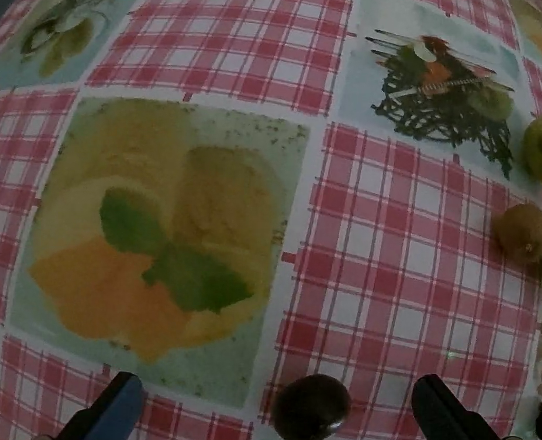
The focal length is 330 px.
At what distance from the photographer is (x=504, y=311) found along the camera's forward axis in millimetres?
114

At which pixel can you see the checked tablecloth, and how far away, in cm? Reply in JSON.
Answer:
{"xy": [401, 236], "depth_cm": 12.2}

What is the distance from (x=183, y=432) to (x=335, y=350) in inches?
2.60

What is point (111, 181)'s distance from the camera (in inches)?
4.97

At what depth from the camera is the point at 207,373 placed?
10.6cm

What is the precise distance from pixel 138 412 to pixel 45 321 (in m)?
0.058

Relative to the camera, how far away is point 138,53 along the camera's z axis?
5.75 inches

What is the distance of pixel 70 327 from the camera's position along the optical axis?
4.29 inches

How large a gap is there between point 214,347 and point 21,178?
0.128 meters

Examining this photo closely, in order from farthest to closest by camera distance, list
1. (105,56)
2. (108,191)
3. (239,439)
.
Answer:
(105,56) > (108,191) > (239,439)

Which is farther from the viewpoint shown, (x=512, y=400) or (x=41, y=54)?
(x=41, y=54)

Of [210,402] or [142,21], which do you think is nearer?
[210,402]

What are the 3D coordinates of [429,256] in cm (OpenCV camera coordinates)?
(6.4, 1.3, 12.0)

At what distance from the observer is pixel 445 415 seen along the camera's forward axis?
0.071m

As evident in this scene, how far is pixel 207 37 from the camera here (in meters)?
0.148

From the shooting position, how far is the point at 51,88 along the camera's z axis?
14.2 centimetres

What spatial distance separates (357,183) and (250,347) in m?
0.076

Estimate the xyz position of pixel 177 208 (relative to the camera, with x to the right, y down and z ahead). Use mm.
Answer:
(-36, -5, 123)
